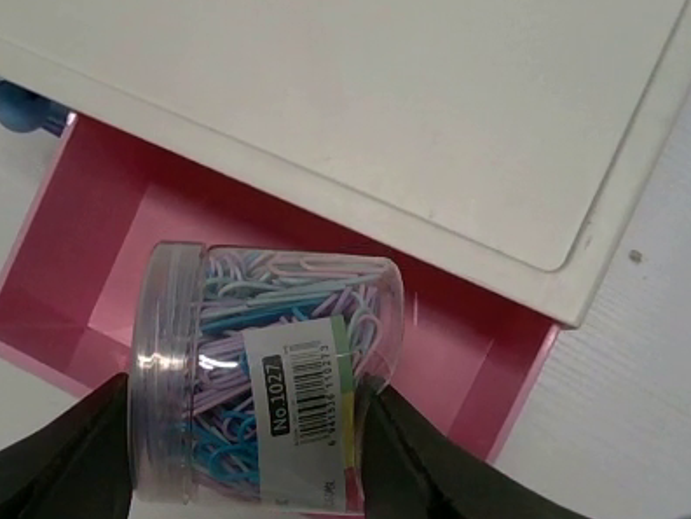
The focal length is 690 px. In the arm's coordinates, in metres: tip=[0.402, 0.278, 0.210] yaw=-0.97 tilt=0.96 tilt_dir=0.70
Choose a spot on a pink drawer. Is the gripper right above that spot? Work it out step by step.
Pink drawer: at (117, 196)
Where the gripper would land: (250, 392)
Error right in the picture ≈ -0.065 m
Error up in the picture ≈ 0.065 m
Picture right, in the arm's axes = (cos(yaw), sin(yaw)) = (cos(-0.97), sin(-0.97)) = (0.565, -0.825)
Picture up, in the arm's axes = (-sin(yaw), cos(yaw)) = (0.825, 0.565)
Move = error right × picture right + error up × picture up = -0.065 × (0.565, -0.825) + 0.065 × (0.825, 0.565) = (0.017, 0.090) m
Target = tip + move = (0.402, 0.278) + (0.017, 0.090) = (0.419, 0.368) m
Distance to move = √(0.017² + 0.090²) = 0.092 m
Lined up (within 0.02 m)? 0.092 ≥ 0.02, so no
